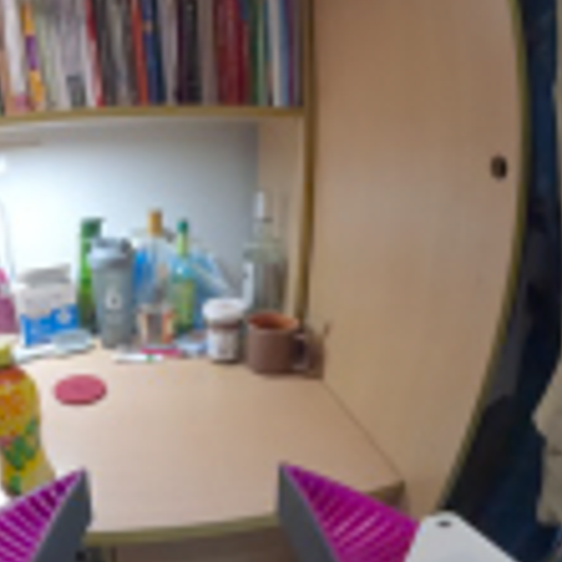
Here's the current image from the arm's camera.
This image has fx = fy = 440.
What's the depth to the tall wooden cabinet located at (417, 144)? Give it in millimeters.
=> 524 mm
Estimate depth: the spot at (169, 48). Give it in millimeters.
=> 650 mm
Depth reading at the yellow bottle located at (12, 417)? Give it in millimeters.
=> 360 mm
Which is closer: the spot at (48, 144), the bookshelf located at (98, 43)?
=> The bookshelf located at (98, 43)
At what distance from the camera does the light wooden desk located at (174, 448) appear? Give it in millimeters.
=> 574 mm
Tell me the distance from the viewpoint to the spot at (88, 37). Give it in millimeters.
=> 629 mm
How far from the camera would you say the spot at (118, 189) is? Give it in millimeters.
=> 1030 mm
